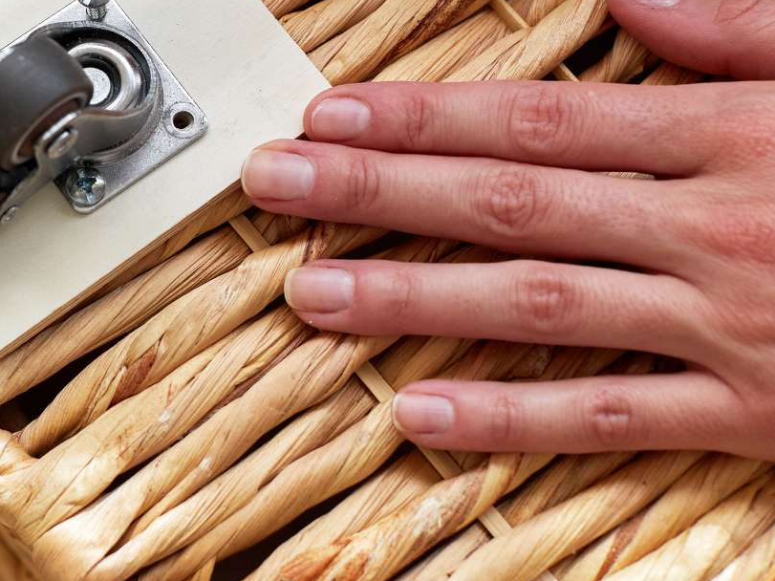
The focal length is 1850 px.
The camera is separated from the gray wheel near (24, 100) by 29.6 cm.
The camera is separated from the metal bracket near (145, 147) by 32.9 cm.
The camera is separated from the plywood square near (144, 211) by 32.8 cm.
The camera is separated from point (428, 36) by 34.5 cm.
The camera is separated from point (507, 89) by 33.2 cm.
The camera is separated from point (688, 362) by 32.7 cm.
